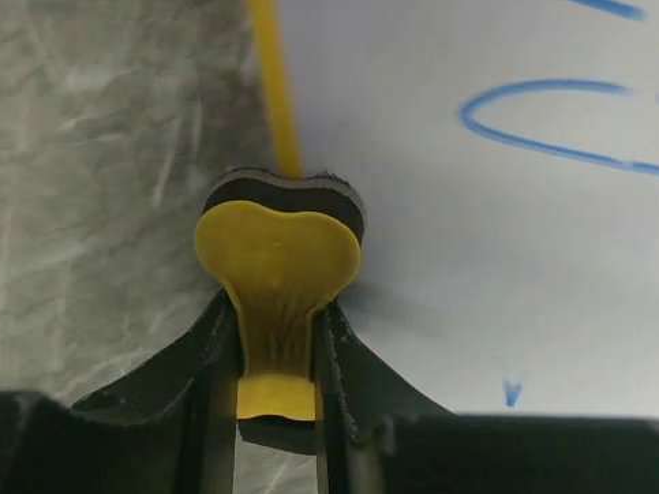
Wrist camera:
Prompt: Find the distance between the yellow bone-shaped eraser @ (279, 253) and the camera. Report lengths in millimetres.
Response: Approx. 119 mm.

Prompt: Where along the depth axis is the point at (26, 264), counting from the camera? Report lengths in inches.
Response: Approx. 5.2 in.

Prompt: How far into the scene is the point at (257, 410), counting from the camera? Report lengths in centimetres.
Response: Approx. 14.2 cm.

